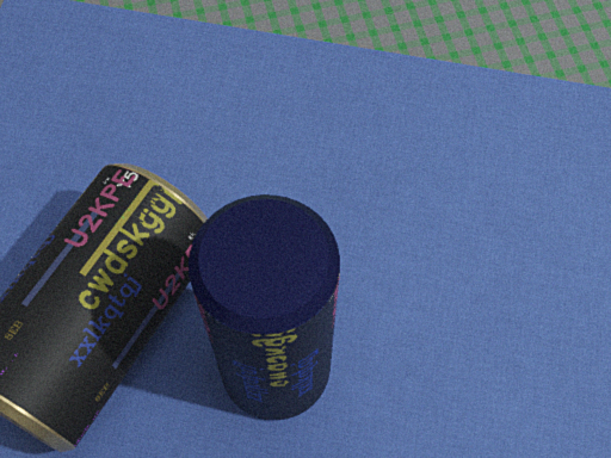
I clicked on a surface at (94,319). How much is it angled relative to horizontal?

approximately 34°

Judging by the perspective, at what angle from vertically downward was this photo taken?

approximately 26°

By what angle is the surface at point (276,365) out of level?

approximately 90°

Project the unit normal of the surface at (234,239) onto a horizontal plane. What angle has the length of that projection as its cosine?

approximately 90°

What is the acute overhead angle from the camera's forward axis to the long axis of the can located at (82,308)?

approximately 30°

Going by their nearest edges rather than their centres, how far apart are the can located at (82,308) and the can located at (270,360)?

approximately 2.6 cm

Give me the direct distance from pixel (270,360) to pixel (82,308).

approximately 9.5 cm

